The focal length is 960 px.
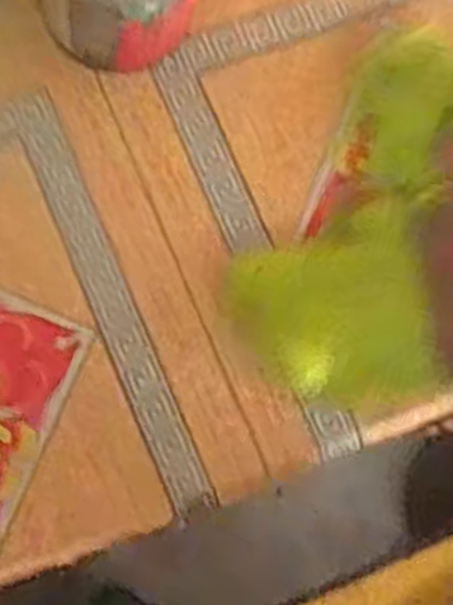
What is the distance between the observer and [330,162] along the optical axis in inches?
20.56

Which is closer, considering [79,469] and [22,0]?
[79,469]

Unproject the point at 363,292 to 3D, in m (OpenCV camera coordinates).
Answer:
(0.070, -0.005, 0.503)

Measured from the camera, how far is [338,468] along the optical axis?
61.48 inches

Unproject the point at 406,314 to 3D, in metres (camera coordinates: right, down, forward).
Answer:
(0.090, 0.006, 0.496)

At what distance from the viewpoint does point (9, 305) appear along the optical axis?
0.483m

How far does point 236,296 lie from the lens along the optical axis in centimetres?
50.4

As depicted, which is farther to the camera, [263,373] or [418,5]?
[418,5]

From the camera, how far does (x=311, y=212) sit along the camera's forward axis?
516 mm

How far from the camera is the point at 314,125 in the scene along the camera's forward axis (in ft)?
1.726

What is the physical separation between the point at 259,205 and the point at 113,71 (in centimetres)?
10.5

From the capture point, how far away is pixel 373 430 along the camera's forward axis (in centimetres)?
49.2

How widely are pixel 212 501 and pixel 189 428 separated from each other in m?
0.037

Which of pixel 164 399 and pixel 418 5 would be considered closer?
pixel 164 399

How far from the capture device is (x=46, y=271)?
0.491 meters

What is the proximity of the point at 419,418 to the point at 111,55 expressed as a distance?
0.247 m

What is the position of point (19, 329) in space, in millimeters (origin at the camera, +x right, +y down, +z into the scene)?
(-105, 14, 481)

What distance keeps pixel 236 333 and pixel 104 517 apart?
0.114 meters

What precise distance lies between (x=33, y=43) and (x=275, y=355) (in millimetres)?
210

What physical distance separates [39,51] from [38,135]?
0.152 feet

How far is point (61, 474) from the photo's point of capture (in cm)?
46.8
